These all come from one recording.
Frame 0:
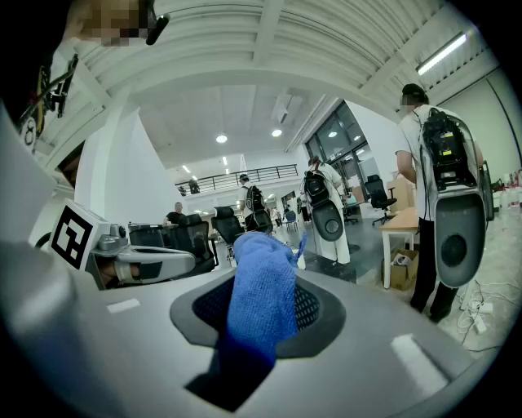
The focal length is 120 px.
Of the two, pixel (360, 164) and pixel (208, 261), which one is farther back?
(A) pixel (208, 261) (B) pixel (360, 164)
B
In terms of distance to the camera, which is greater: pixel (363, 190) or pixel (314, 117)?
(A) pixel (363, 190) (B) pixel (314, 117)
B
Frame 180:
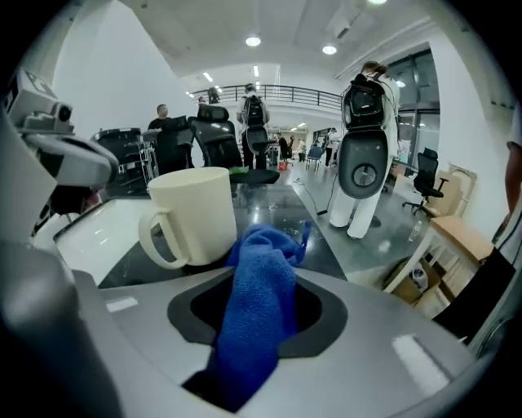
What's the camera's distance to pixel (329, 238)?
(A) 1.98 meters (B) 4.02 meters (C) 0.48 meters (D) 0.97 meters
D
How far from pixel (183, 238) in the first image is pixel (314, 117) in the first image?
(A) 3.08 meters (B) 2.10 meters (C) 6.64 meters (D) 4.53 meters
C
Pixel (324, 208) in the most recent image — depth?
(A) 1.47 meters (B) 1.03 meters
A
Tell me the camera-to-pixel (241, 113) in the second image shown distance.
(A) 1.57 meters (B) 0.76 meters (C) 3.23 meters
A
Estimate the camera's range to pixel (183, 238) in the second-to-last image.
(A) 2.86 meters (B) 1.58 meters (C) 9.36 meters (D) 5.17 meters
B
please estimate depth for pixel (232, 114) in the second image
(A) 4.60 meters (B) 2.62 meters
A
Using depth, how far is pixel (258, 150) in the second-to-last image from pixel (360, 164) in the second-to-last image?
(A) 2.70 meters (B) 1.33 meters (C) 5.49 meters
C
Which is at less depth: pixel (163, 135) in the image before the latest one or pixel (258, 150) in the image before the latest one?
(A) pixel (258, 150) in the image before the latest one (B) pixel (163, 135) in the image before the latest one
B
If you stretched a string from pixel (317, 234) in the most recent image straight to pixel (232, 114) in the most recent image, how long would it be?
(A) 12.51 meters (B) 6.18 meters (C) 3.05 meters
B
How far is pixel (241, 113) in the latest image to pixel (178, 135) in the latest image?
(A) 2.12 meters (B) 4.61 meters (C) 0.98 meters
C
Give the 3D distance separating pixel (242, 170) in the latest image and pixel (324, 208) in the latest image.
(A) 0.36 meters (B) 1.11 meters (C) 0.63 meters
B
